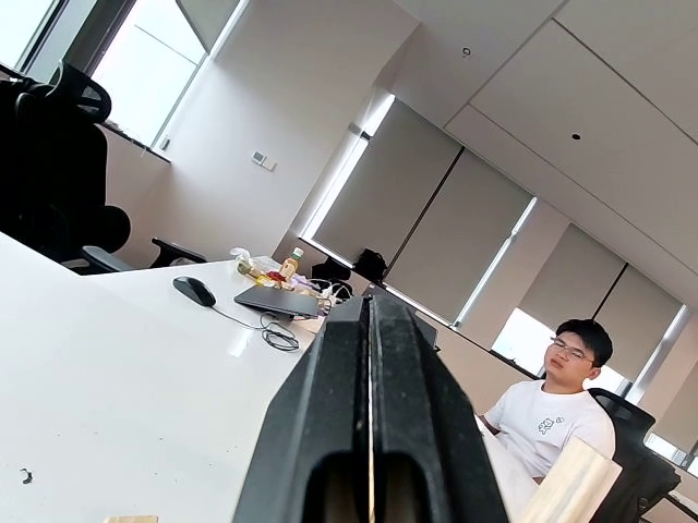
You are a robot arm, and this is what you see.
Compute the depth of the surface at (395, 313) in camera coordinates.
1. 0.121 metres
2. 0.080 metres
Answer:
2
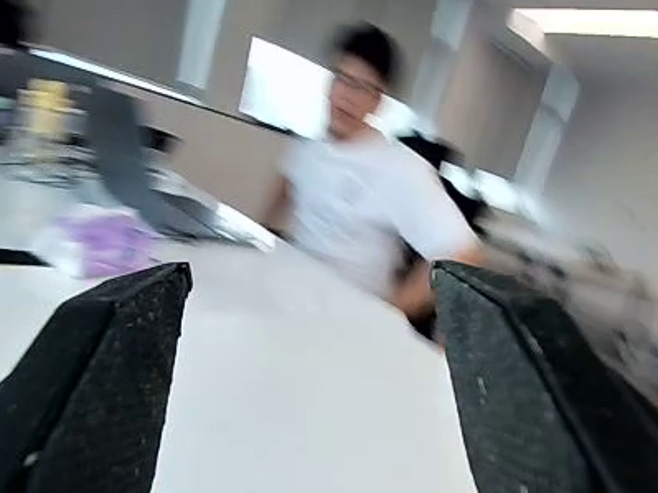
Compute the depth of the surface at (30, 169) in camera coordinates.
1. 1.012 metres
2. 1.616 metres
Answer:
1
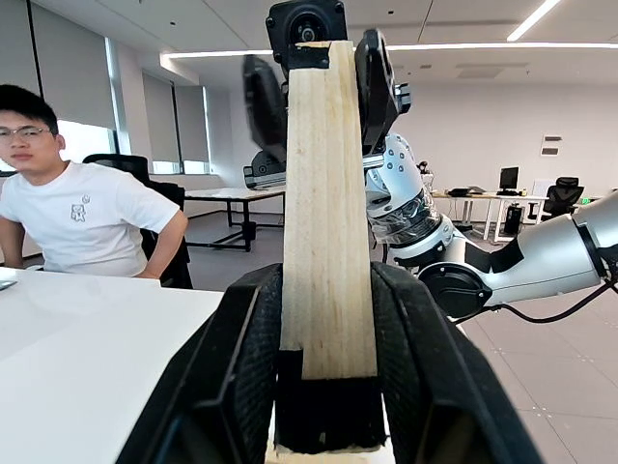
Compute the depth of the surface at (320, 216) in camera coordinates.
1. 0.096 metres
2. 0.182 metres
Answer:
1
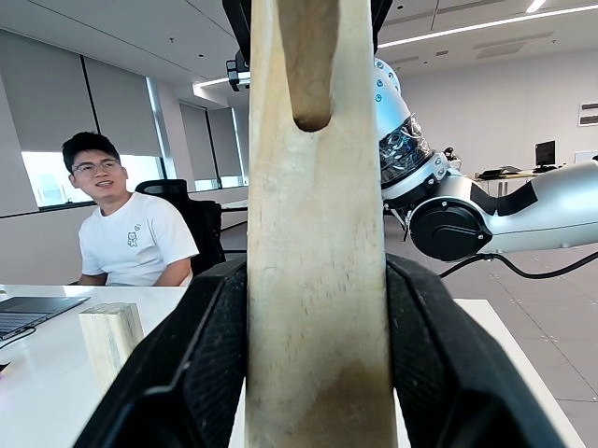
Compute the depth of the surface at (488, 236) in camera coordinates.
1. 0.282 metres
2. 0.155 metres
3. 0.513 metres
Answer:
1
